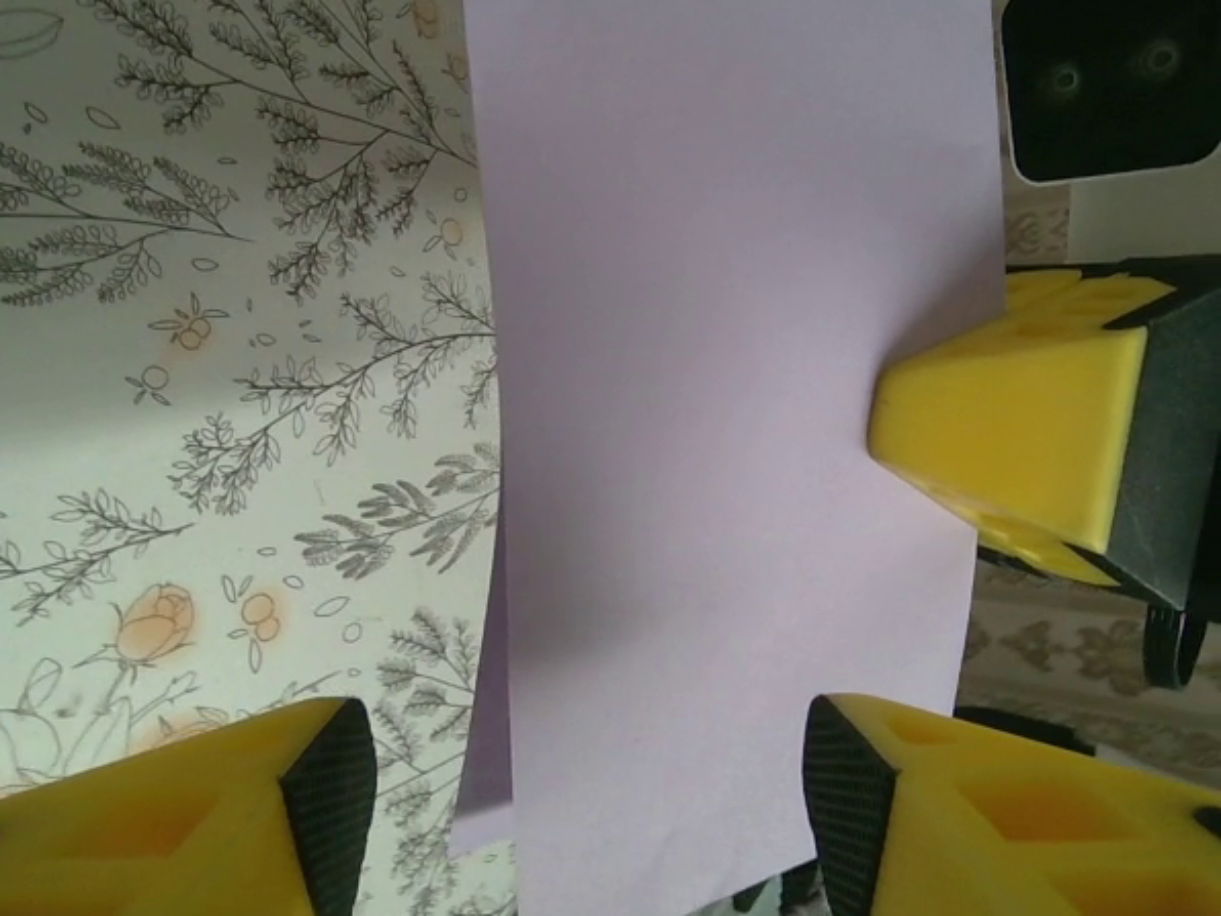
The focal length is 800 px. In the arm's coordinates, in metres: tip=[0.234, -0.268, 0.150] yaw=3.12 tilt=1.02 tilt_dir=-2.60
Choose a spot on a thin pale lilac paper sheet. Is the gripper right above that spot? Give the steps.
Thin pale lilac paper sheet: at (740, 140)
Spot straight below the gripper: (539, 720)
Gap right in the image ≈ 0.022 m
Gap up in the image ≈ 0.075 m
Image right, in the arm's axes = (cos(yaw), sin(yaw)) = (cos(3.12), sin(3.12)) = (-1.000, 0.022)
Image up, in the arm's axes = (-sin(yaw), cos(yaw)) = (-0.022, -1.000)
Move = gap right * image right + gap up * image up = 0.022 * (-1.000, 0.022) + 0.075 * (-0.022, -1.000) = (-0.024, -0.075) m
New position = tip + move = (0.234, -0.268) + (-0.024, -0.075) = (0.210, -0.343) m
Distance to move = sqrt((-0.024)^2 + (-0.075)^2) = 0.079 m
Lined up (within 0.02 m)? 0.079 >= 0.02, so no
